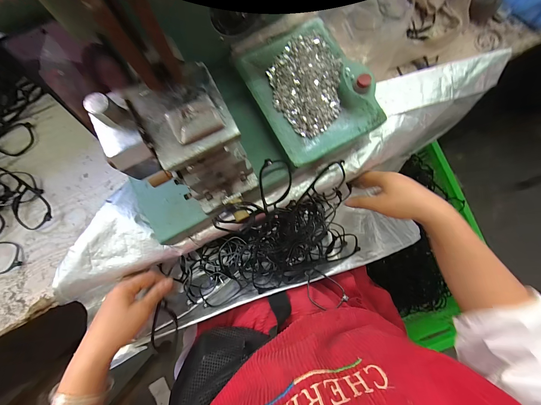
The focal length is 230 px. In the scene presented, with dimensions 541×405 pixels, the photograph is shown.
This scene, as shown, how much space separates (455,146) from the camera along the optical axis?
1.237 metres

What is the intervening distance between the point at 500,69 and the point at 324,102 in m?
0.307

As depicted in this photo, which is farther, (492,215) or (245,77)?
(492,215)

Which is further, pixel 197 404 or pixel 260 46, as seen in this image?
pixel 260 46

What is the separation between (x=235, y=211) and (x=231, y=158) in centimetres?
6.6

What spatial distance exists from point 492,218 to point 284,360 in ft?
4.926

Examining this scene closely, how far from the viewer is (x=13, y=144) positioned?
37.7 centimetres

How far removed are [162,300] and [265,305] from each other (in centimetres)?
15.8

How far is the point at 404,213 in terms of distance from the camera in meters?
0.333

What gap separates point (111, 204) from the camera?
0.342 m

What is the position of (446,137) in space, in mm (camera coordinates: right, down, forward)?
(934, -347, 1241)

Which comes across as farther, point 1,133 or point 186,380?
point 1,133

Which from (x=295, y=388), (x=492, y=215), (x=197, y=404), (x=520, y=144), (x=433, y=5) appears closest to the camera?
(x=295, y=388)

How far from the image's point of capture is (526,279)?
3.834ft

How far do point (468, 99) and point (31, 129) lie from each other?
2.369ft

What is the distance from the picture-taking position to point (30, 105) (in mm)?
387

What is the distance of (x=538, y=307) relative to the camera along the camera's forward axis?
0.256 meters

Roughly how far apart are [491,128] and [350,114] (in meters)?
1.204

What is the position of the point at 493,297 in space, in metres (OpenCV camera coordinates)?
(0.260, 0.112, 0.273)

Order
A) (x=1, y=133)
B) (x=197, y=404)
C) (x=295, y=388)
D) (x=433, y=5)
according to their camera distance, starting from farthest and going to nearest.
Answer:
(x=433, y=5) > (x=1, y=133) > (x=197, y=404) > (x=295, y=388)

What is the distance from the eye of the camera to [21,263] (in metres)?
0.352

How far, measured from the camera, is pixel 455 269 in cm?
30.6

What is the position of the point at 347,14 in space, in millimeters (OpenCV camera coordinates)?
(133, -328, 406)
